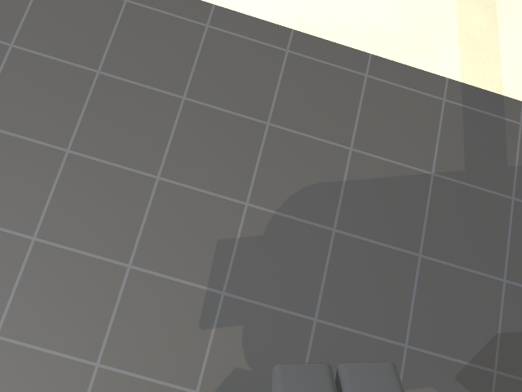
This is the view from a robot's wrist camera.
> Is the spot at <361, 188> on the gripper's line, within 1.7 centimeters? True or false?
false
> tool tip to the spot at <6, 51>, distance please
Approximately 6.6 inches.
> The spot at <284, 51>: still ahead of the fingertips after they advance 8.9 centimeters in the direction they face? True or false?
true
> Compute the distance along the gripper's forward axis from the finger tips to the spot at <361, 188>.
Approx. 3.9 inches.
